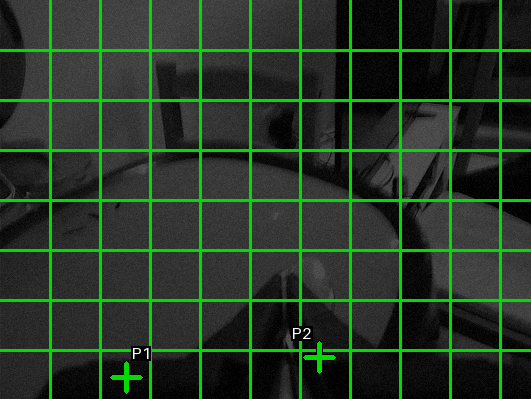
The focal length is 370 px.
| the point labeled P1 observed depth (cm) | 5.6 |
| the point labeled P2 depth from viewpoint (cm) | 7.9 |
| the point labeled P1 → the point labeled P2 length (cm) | 4.0 |
